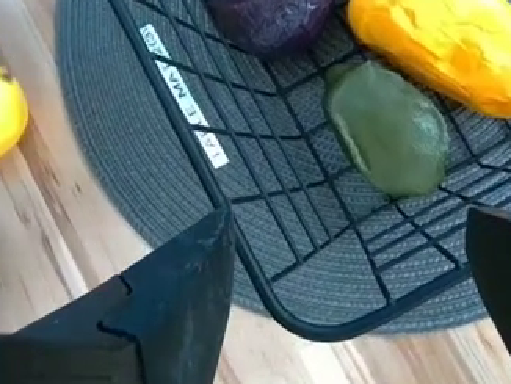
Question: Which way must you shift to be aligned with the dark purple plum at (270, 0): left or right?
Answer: left

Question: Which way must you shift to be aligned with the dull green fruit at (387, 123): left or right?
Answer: right

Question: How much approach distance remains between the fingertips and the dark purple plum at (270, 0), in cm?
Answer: 16.3

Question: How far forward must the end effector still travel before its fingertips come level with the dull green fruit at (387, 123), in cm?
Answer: 13.8

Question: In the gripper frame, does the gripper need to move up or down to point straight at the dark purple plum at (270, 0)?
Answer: up

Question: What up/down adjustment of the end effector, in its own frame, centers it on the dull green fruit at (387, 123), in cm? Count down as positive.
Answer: 2.2

